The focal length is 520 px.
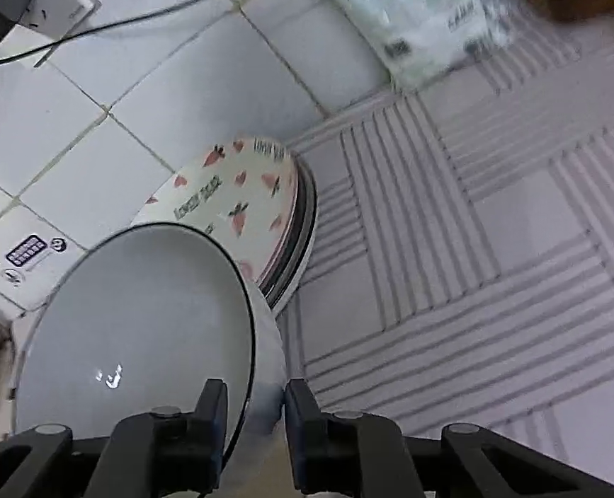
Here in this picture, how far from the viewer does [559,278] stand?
24.5 centimetres

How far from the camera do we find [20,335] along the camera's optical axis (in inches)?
22.07

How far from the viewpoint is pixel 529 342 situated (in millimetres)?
236

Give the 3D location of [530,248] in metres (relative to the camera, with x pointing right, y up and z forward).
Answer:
(0.120, 0.001, 0.265)

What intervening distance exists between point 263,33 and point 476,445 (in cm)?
38.4

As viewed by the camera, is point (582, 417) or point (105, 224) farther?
point (105, 224)

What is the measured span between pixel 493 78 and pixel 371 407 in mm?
249

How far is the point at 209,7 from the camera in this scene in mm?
380

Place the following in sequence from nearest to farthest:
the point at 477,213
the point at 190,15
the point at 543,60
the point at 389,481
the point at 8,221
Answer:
the point at 389,481 → the point at 477,213 → the point at 543,60 → the point at 190,15 → the point at 8,221

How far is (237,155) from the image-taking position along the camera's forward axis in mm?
418

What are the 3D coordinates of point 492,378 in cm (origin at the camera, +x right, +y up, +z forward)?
(9.0, -6.1, 23.7)

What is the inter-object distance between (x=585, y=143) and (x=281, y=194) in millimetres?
209

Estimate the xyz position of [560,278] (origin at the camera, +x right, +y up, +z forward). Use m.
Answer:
(0.129, -0.013, 0.244)

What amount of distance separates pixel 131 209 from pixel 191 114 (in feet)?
0.42

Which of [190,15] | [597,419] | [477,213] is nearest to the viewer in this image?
[597,419]

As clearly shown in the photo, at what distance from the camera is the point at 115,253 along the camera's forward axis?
18.4cm

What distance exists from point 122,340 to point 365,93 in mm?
332

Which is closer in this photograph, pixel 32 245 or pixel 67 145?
pixel 67 145

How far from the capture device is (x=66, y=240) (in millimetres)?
532

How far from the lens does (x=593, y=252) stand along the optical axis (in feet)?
0.79

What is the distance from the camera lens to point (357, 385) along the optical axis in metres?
0.28

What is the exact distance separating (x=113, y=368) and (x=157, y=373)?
20 millimetres

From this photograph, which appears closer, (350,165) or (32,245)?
(350,165)
